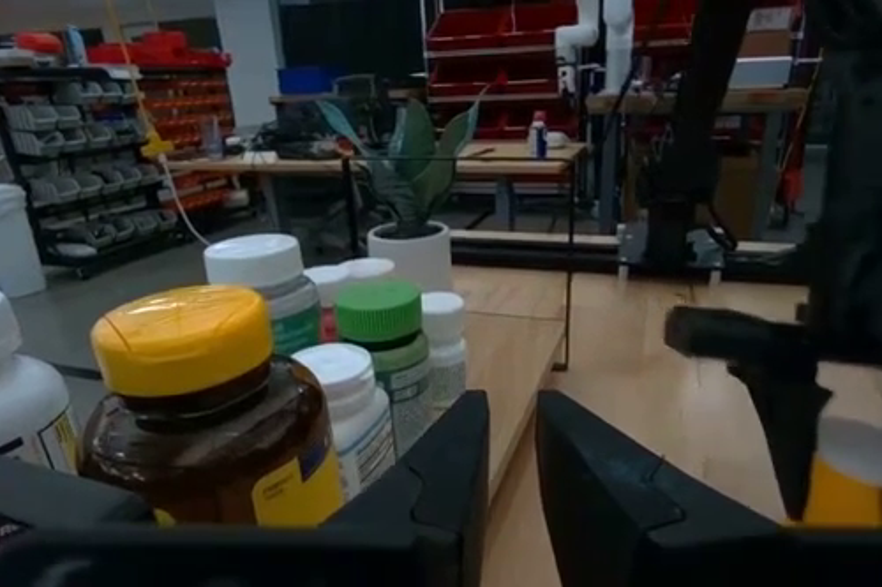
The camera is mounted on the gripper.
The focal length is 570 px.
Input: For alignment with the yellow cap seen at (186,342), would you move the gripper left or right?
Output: left
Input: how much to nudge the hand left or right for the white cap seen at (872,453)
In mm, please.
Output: right by 178 millimetres
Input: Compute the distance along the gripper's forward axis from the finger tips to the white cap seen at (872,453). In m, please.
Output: approx. 0.13 metres
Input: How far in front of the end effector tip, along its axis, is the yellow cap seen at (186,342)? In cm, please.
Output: approx. 4 centimetres
